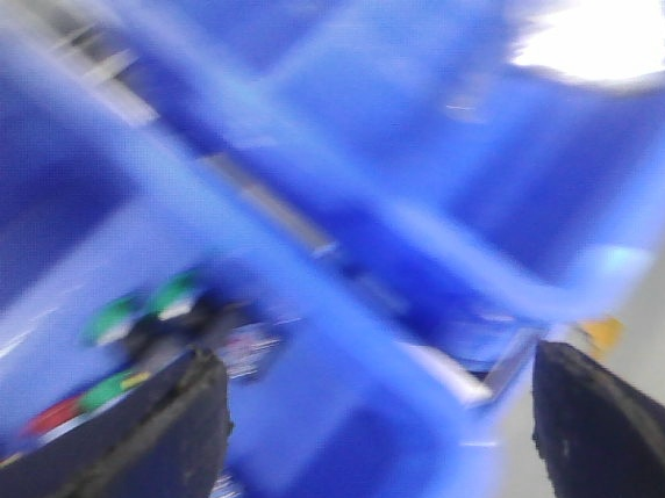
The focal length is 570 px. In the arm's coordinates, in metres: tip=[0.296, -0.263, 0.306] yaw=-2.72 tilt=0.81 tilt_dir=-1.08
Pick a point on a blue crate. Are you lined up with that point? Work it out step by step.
Blue crate: pixel (350, 441)
Spot straight below the gripper: (388, 494)
Offset right in the picture ≈ -0.024 m
Offset up in the picture ≈ 0.030 m
Picture right, in the arm's axes = (cos(yaw), sin(yaw)) = (cos(-2.72), sin(-2.72)) = (-0.912, -0.409)
Picture up, in the arm's axes = (-sin(yaw), cos(yaw)) = (0.409, -0.912)
Move = offset right * picture right + offset up * picture up = -0.024 * (-0.912, -0.409) + 0.030 * (0.409, -0.912) = (0.034, -0.018) m
Goal = tip + move = (0.296, -0.263) + (0.034, -0.018) = (0.330, -0.281) m
Distance to move = sqrt(0.034^2 + (-0.018)^2) = 0.038 m
Lined up (within 0.02 m)? 0.038 >= 0.02, so no
